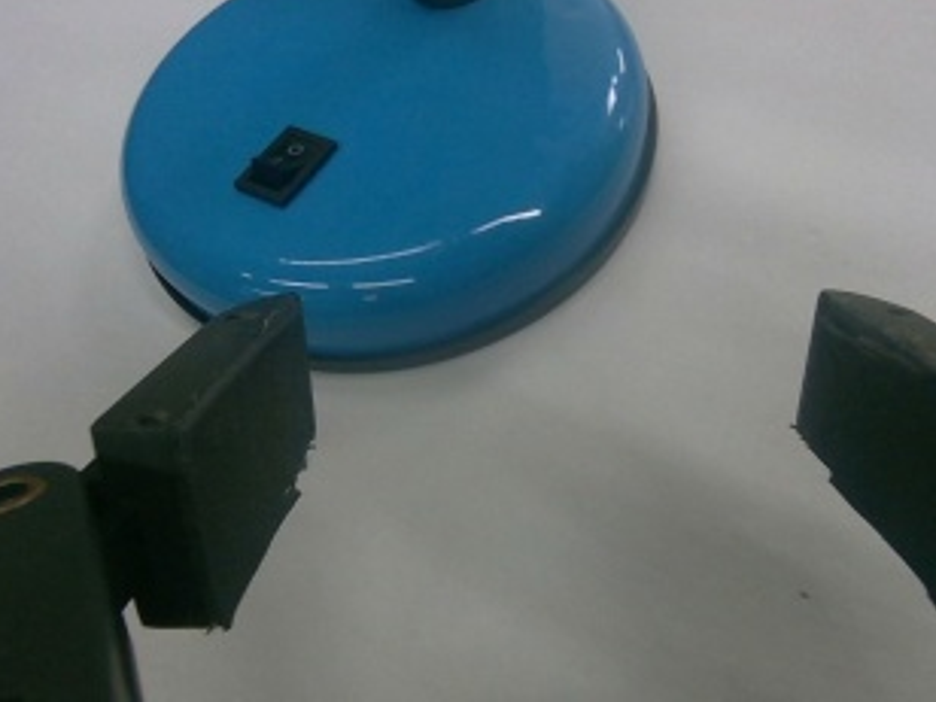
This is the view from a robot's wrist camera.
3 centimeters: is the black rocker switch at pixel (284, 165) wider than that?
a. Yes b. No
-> b
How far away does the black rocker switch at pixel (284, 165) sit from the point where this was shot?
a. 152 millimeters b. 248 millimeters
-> a
